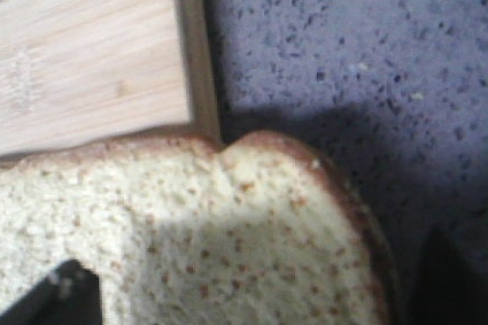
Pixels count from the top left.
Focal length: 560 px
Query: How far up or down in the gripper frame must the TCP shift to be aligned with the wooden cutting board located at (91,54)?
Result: Up: 1.4 in.
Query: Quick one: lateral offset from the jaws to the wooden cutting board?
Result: Left: 2.0 in.
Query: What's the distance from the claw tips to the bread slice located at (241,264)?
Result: About 0.5 in.
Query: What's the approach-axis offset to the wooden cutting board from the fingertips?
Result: About 2.9 in.
